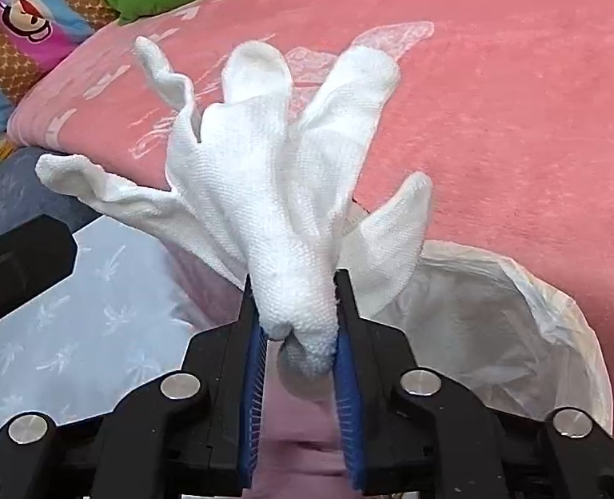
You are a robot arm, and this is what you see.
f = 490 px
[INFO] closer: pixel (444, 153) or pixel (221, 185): Pixel (221, 185).
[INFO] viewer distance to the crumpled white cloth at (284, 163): 12.4 cm.
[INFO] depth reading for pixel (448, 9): 54.5 cm.
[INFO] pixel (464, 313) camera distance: 37.4 cm.
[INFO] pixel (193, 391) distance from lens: 7.8 cm.
